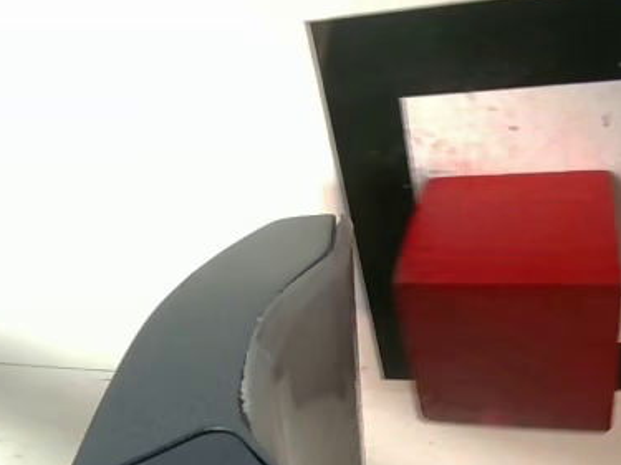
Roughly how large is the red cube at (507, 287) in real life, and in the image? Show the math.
Physical size ≈ 5.4 cm
Endpoints: (507, 176), (507, 424)
Size in pixels = 424 - 176 = 248 px
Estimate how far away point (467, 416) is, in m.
0.14
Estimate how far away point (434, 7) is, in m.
0.13
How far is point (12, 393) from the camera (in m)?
0.26
